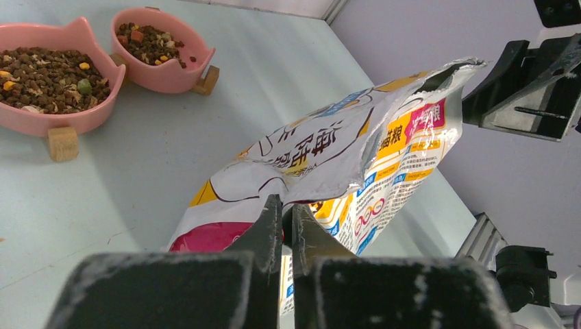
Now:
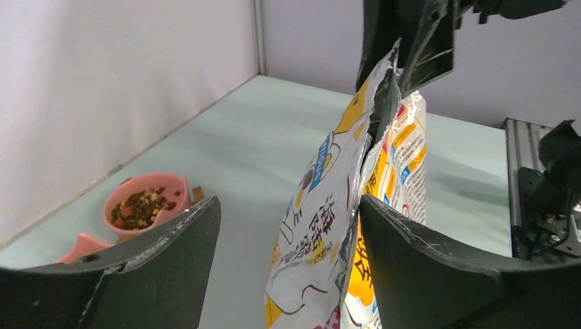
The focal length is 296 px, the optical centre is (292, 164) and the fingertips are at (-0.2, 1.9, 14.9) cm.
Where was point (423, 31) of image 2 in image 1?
[538, 82]
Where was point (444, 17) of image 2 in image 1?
[567, 78]
